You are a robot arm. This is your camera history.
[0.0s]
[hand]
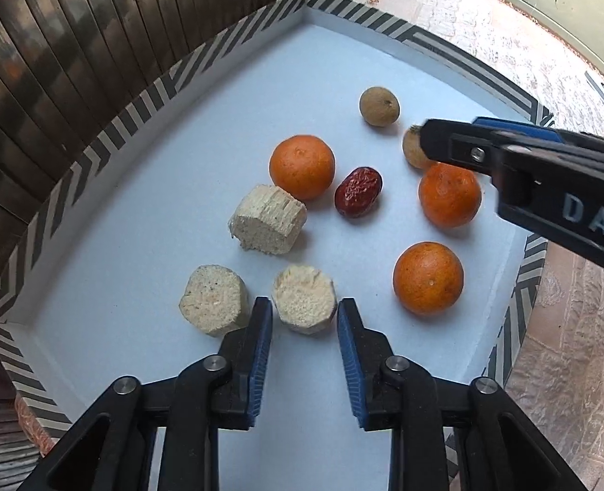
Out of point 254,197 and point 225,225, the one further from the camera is point 225,225.
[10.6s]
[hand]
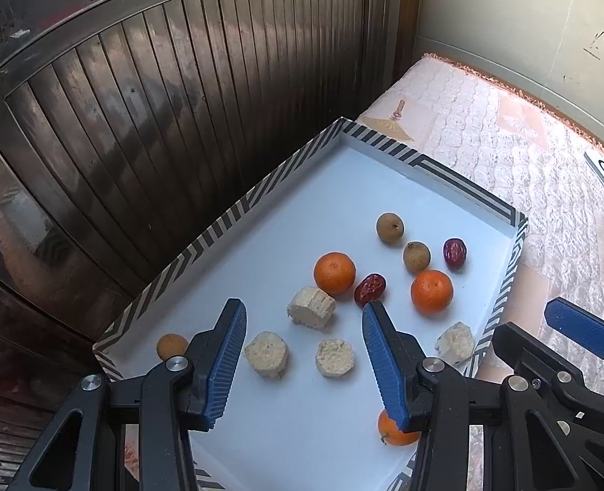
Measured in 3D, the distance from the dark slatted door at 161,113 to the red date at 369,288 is 243 millimeters.
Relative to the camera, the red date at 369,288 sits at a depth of 219 millimeters.
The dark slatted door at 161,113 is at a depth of 242 millimeters.
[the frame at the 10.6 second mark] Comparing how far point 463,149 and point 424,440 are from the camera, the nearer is point 424,440.
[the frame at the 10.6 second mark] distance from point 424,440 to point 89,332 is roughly 332 millimeters
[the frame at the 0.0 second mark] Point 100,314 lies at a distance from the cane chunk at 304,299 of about 109 millimeters.
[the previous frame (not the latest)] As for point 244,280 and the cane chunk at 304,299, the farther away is point 244,280.
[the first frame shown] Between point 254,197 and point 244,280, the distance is 41 millimeters.
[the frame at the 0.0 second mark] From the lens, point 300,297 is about 115 millimeters away.
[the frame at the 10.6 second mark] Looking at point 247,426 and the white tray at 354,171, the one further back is the white tray at 354,171.
